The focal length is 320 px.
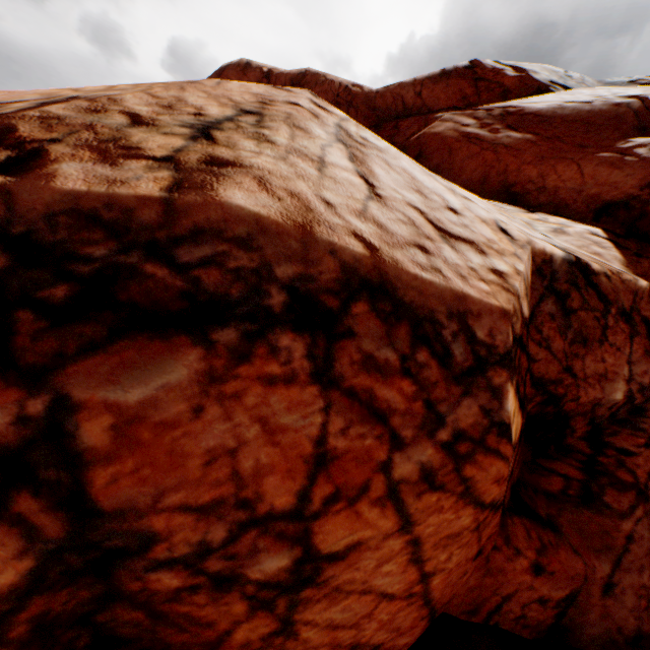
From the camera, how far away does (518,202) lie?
8867mm

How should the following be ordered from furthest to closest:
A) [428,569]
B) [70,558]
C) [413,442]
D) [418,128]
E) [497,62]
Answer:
[497,62], [418,128], [428,569], [413,442], [70,558]

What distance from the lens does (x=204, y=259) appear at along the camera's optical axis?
2434 mm

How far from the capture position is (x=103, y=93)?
12.7 ft

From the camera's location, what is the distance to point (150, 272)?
234 cm

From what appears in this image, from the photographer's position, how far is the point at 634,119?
29.8 ft

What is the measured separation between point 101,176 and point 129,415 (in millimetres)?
1790

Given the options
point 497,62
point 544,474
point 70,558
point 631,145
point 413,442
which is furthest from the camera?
point 497,62

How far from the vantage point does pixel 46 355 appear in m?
2.15

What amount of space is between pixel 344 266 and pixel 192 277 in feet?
4.08

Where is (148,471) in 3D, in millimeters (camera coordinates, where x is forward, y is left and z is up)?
(2256, 1223, -1019)

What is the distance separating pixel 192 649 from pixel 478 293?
409 cm

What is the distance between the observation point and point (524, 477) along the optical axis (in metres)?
5.24

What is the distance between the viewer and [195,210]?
2.45 m

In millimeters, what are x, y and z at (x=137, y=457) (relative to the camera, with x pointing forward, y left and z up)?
(2236, 1289, -912)

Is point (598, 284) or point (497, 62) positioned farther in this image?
point (497, 62)

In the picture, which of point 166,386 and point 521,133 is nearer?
point 166,386

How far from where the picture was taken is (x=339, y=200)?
10.7 ft

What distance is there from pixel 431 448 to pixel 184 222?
2861 mm

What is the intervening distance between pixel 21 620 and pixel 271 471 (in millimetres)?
1790

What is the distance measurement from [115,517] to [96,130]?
10.5 feet

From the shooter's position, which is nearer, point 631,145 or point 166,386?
point 166,386

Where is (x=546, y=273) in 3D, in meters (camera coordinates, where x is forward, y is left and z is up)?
(4.89, -3.34, 0.77)
